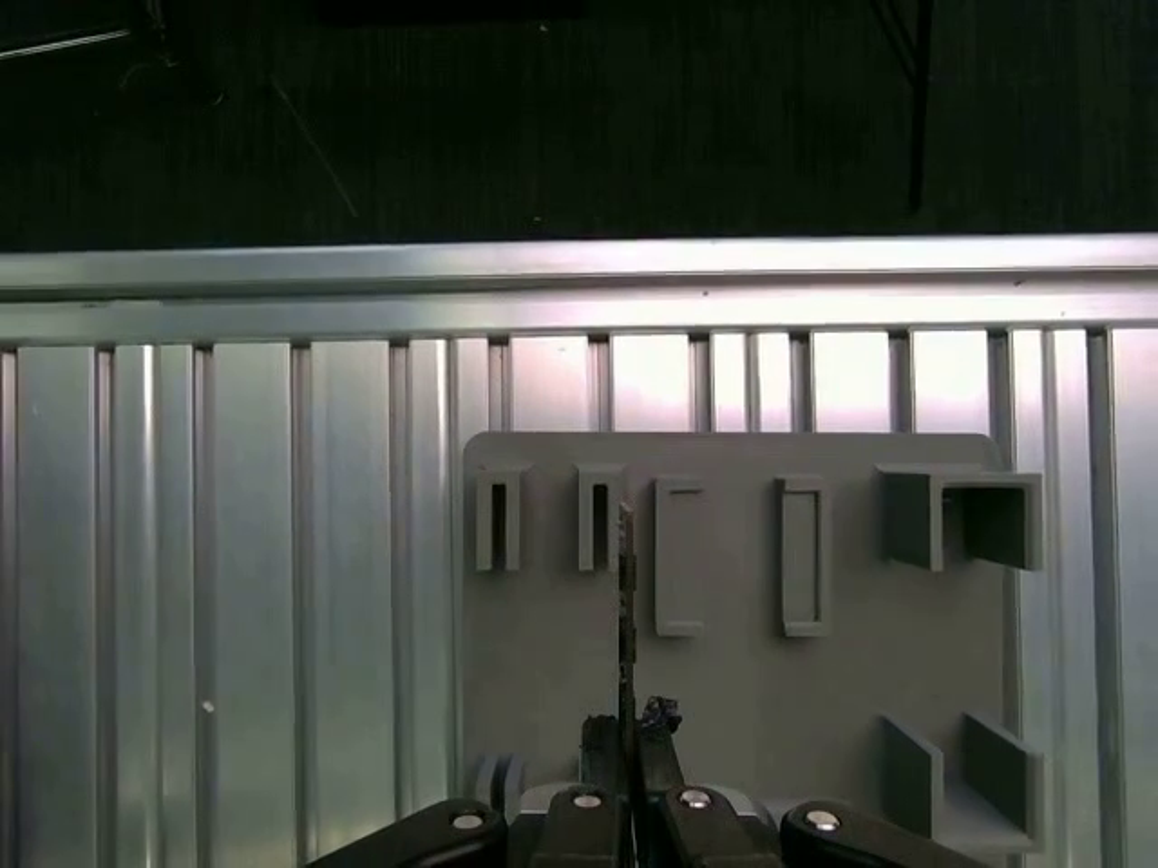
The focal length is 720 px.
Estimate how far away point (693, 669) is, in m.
0.274
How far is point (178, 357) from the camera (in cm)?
28.3
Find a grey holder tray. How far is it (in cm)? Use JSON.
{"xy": [825, 624], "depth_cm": 26.2}
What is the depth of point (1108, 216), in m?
1.093
